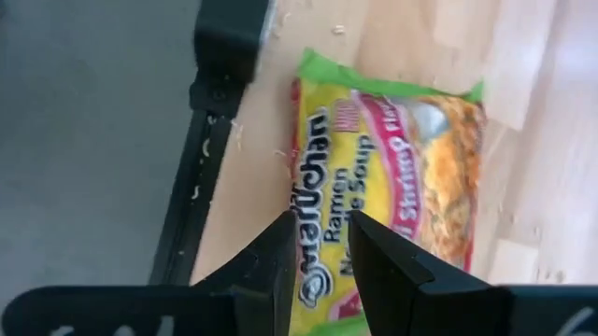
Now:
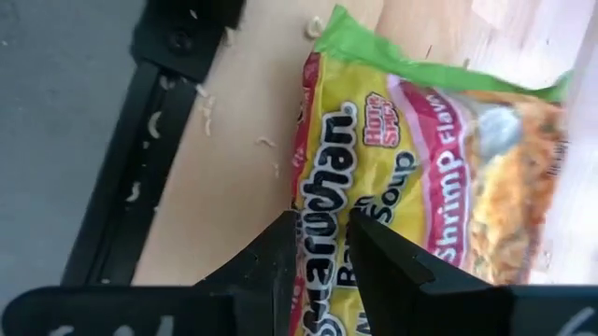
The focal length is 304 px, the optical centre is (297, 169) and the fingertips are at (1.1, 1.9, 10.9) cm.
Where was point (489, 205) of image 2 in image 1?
[435, 177]
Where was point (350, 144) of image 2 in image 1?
[326, 133]
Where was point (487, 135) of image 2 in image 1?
[423, 126]
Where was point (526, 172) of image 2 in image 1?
[458, 151]
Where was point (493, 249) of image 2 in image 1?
[444, 210]
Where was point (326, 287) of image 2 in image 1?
[314, 243]
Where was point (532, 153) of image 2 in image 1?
[459, 137]
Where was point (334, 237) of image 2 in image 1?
[320, 207]
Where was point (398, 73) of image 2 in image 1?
[357, 87]
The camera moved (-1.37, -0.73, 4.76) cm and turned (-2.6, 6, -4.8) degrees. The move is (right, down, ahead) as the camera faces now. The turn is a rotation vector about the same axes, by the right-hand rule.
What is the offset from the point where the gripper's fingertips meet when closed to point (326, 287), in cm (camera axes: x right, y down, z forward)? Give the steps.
Match in image 1: (314, 243)
Lens distortion: small
With the camera's turn undone = (314, 243) rotated by (2.6, -6, 4.8) degrees = (277, 228)
Disparity in y = 228 - 287 = -59 px
Pixels from centre = 228 - 169 = 59 px
Depth = (focal length * move down - pixels from centre * move ahead) / disparity = (304 * (-0.73) - 59 * 4.76) / (-59) = (-221.92 - 280.84) / (-59) = -502.76 / (-59) = 8.5 cm
Right of the camera = (x - centre x) * depth / focal length = (326 - 297) * 8.5 / 304 = 0.8 cm
Down from the camera = (y - centre y) * depth / focal length = (287 - 169) * 8.5 / 304 = 3.3 cm
From the fingertips = (right, down, depth) - fingertips = (0.8, 3.3, 8.5) - (1.1, 1.9, 10.9) = (-0.3, 1.4, -2.4) cm
Would closing now pinch that exact spot? maybe
